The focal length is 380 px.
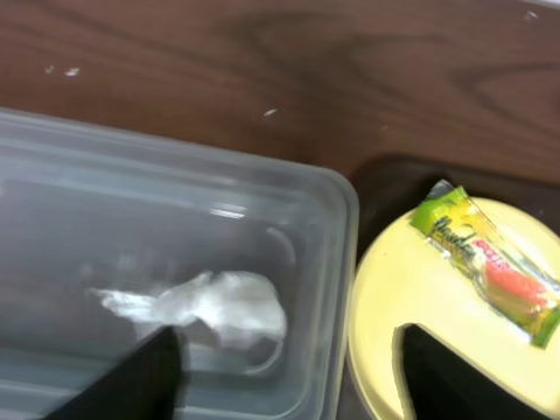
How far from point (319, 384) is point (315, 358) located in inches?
0.65

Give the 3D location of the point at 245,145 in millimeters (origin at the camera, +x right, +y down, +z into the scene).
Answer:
(-26, -50, 296)

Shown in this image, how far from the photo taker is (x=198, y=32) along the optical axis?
1.036 feet

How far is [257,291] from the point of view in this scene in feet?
0.869

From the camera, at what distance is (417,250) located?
0.278 meters

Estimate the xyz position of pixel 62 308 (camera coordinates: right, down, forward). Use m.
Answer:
(-0.148, 0.067, 0.259)

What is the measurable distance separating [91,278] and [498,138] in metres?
0.335

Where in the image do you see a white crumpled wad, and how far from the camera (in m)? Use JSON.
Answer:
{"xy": [222, 309], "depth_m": 0.260}

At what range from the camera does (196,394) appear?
241mm

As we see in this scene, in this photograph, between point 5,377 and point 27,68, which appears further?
point 27,68

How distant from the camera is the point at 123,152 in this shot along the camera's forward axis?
0.288m

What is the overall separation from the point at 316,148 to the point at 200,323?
0.512 ft

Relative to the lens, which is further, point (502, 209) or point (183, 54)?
point (183, 54)

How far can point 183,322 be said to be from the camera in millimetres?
259

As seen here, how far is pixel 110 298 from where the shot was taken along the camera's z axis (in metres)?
0.262

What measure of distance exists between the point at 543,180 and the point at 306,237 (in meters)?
0.203

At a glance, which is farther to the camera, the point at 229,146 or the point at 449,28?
the point at 449,28

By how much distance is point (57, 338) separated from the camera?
0.835ft
